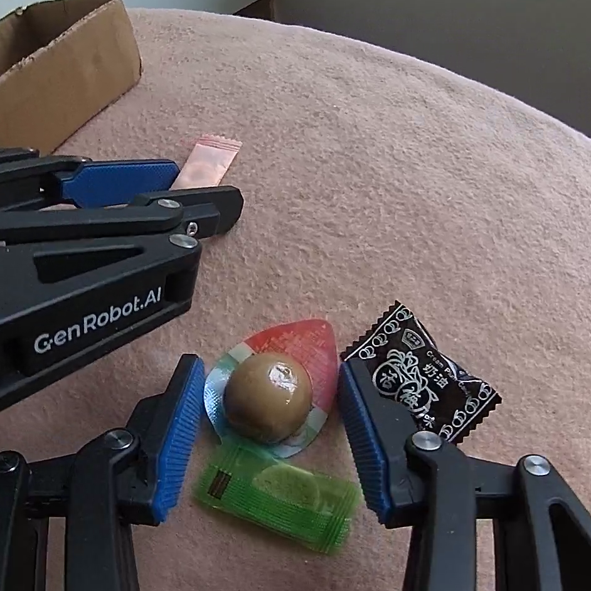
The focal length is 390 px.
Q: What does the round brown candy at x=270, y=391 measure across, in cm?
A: 2.5 cm
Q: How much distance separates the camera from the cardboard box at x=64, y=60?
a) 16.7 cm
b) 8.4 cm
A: a)
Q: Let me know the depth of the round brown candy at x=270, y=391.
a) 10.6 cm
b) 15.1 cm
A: a)
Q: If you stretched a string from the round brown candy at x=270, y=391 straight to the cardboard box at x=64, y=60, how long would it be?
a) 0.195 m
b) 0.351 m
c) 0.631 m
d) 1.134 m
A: a)
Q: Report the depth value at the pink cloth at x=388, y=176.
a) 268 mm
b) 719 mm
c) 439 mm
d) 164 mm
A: d)
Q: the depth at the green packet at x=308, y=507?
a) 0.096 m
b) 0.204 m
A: a)
